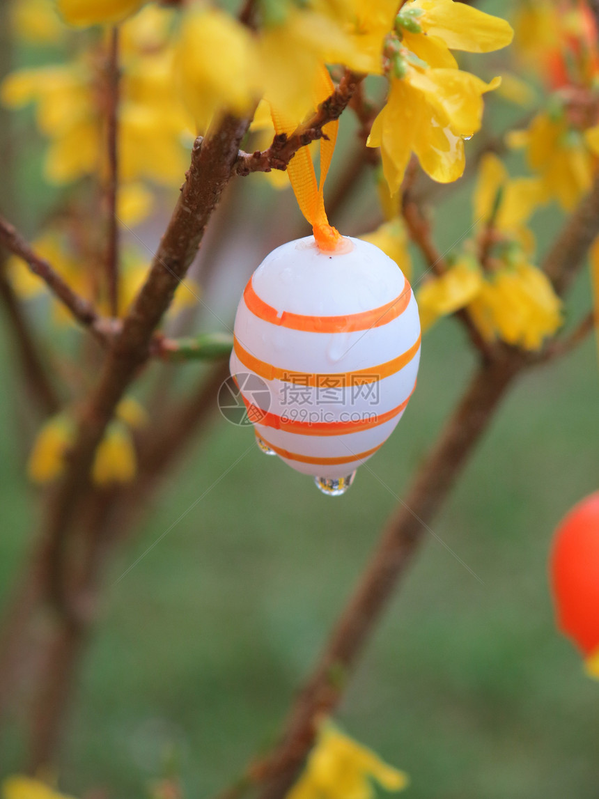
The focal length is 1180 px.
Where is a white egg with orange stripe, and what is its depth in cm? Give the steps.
Pixel: (327, 355)
Endpoints: (322, 490), (329, 253)
Apparent span = sqrt((329 - 322)**2 + (490 - 253)**2) = 237 px
True span ~ 6.1 cm
Distance = focal length * true span / apparent span = 1180 * 6.1 / 237 = 30.4 cm
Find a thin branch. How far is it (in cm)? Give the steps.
Pixel: (139, 336)
Endpoints: (51, 595), (227, 115)
Apparent span = sqrt((227 - 51)**2 + (595 - 115)**2) = 511 px
True span ~ 15.2 cm
Distance = focal length * true span / apparent span = 1180 * 15.2 / 511 = 35.1 cm
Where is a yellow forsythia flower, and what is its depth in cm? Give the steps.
Pixel: (216, 65)
Endpoints: (209, 10), (222, 109)
Apparent span = sqrt((222 - 209)**2 + (109 - 10)**2) = 100 px
True span ~ 2.0 cm
Distance = focal length * true span / apparent span = 1180 * 2.0 / 100 = 23.6 cm
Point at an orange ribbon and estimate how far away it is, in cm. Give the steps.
Pixel: (308, 171)
Endpoints: (319, 70), (322, 249)
Apparent span = sqrt((322 - 319)**2 + (249 - 70)**2) = 179 px
True span ~ 4.6 cm
Distance = focal length * true span / apparent span = 1180 * 4.6 / 179 = 30.3 cm
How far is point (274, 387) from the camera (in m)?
0.303
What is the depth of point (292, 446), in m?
0.311
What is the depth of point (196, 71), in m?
0.235
